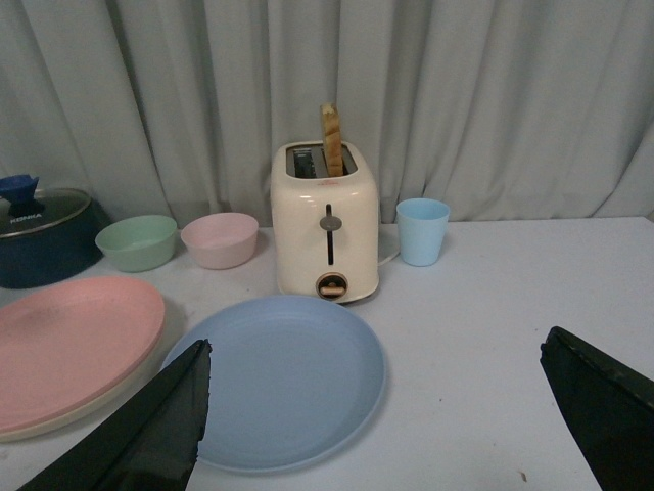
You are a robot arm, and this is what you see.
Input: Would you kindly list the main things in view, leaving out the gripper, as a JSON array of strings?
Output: ["cream toaster", "bread-like item in the toaster", "light blue cup", "green bowl", "pink bowl", "dark blue pot with lid", "pink plate", "blue plate", "white table", "grey curtain"]
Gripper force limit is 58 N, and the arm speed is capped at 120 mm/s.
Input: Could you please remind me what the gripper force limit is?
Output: 58 N.
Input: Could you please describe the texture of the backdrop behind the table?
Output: The backdrop is grey fabric hanging in soft vertical folds.
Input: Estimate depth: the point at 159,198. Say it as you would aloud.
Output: twenty-eight inches
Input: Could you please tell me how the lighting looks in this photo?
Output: Soft and fairly even.
